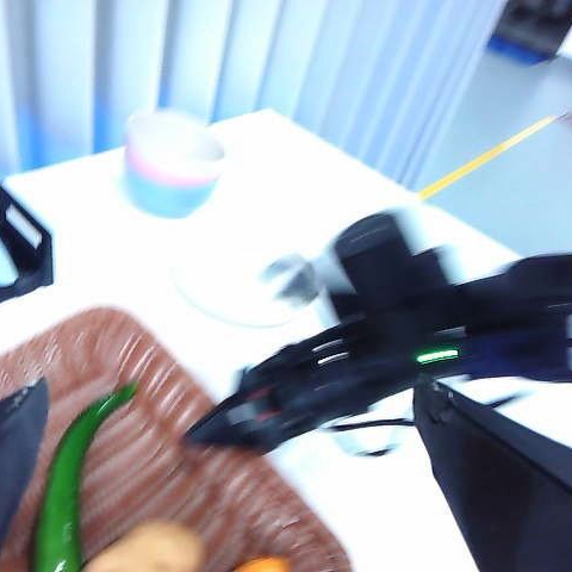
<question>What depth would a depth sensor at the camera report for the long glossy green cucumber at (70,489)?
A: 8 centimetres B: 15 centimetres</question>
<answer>A</answer>
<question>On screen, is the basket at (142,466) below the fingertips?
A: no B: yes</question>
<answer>B</answer>
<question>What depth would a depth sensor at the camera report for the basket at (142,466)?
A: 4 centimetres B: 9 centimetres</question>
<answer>B</answer>
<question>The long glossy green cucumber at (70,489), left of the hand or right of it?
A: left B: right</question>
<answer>A</answer>
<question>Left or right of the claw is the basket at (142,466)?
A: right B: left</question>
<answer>B</answer>
